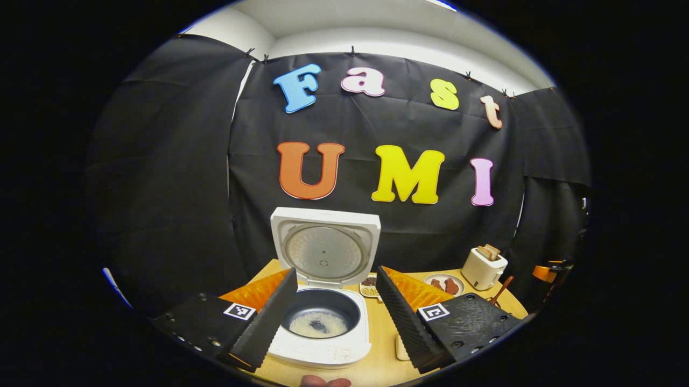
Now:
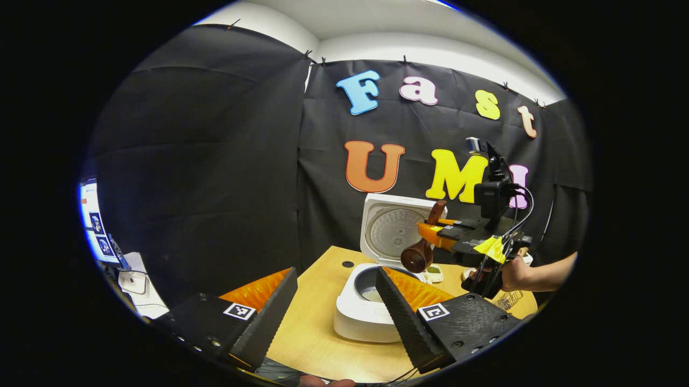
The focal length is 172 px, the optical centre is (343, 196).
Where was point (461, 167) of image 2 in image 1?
[411, 165]
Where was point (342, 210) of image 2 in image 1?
hidden
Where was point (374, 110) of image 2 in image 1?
[311, 107]
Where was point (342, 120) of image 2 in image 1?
[276, 119]
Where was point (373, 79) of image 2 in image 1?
[314, 73]
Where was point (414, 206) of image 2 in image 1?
[332, 222]
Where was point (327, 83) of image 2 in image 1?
[265, 81]
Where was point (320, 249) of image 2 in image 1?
[262, 263]
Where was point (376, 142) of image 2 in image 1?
[312, 142]
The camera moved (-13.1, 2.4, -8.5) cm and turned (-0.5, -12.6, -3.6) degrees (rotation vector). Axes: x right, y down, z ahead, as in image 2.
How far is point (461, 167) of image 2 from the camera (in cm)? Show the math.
In image 1: (411, 165)
Lens distortion: too large to triangulate
Estimated depth ≈ 72.0 cm
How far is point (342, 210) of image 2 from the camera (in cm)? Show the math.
In image 1: hidden, so can't triangulate
Estimated depth ≈ 89.4 cm
